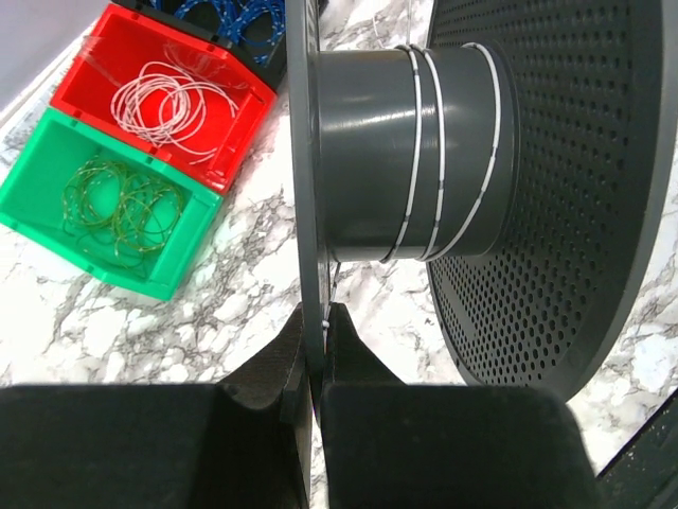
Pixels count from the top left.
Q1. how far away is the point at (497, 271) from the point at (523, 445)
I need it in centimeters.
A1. roughly 12.3 centimeters

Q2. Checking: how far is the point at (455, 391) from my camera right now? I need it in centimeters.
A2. About 3.3 centimeters from the camera.

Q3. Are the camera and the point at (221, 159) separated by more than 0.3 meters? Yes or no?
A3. Yes

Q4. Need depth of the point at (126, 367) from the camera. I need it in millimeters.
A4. Depth: 441 millimeters.

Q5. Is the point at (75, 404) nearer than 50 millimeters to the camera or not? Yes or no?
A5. Yes

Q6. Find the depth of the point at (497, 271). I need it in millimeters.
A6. 145 millimeters or so.

